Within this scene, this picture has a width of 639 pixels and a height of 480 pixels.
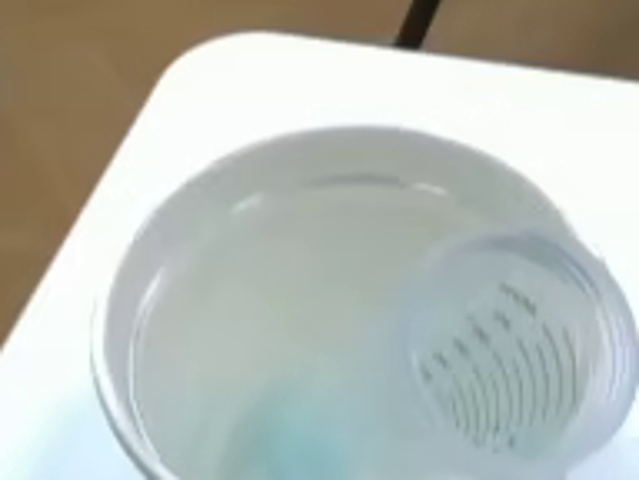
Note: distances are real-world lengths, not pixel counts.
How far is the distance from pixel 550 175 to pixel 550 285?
13.3 centimetres

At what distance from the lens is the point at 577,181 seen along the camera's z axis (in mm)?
287

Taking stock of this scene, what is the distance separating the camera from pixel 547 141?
0.297 metres

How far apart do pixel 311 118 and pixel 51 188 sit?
102.2cm

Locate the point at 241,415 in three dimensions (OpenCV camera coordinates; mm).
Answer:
(-11, 25, 159)

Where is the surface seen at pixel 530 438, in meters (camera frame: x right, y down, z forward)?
(0.028, 0.026, 0.147)

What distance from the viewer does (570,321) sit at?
0.156 metres

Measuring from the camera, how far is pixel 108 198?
0.974 ft

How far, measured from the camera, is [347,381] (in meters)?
0.165

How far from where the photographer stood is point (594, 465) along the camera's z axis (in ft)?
0.775

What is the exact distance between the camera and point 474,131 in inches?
11.98

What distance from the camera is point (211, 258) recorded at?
172 mm

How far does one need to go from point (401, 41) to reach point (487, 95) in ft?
3.038

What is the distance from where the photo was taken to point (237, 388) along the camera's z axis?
0.161 metres

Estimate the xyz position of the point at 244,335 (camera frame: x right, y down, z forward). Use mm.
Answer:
(-11, 14, 167)
